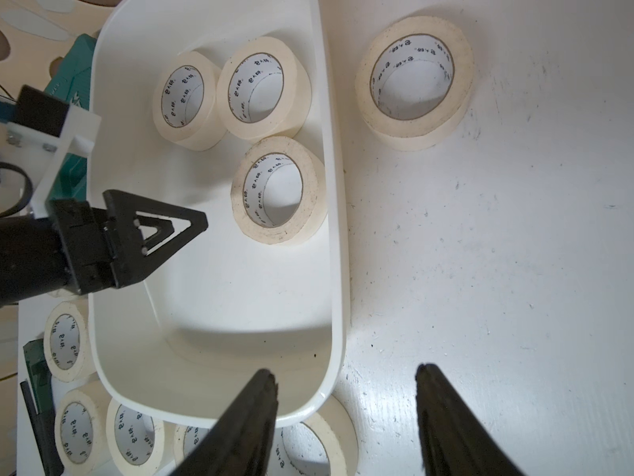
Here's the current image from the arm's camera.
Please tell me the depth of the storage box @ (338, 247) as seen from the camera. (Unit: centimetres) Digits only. 21.6
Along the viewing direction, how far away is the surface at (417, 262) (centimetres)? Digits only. 27.3
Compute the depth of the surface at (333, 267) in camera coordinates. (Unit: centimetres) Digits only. 21.6
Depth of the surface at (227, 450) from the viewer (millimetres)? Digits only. 64
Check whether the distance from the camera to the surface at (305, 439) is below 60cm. yes
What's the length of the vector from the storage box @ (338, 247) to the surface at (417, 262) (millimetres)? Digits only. 107
